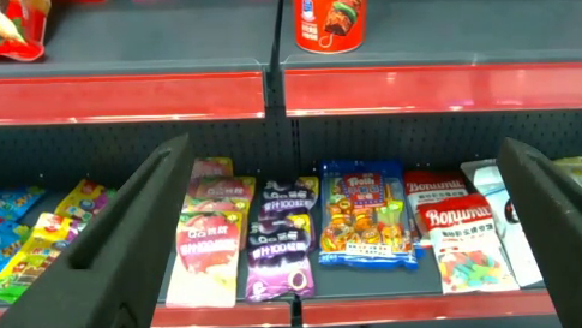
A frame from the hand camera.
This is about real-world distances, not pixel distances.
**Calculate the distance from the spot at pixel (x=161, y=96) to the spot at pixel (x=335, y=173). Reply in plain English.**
I'd say 46.0 centimetres.

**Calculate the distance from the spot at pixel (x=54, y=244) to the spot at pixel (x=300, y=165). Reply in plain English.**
I'd say 46.6 centimetres.

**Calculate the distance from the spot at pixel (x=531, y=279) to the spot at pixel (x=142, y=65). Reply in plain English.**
I'd say 63.7 centimetres.

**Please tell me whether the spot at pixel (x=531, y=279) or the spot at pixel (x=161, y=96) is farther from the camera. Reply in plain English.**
The spot at pixel (x=531, y=279) is the more distant one.

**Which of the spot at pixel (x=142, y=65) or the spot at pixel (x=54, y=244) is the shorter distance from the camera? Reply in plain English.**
The spot at pixel (x=142, y=65), it seems.

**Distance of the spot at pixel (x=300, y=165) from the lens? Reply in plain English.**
The spot at pixel (x=300, y=165) sits about 80.3 centimetres away.

